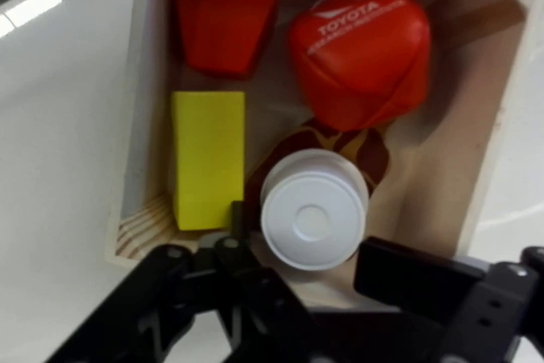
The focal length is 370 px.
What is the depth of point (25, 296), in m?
0.230
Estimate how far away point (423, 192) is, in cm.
16.3
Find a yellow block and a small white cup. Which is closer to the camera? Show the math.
Yellow block: pixel (206, 111), depth ≈ 15.4 cm
Small white cup: pixel (314, 187), depth ≈ 13.1 cm
Compare the depths: 13.1 < 15.4
Closer to the camera: small white cup
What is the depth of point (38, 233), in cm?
22.1
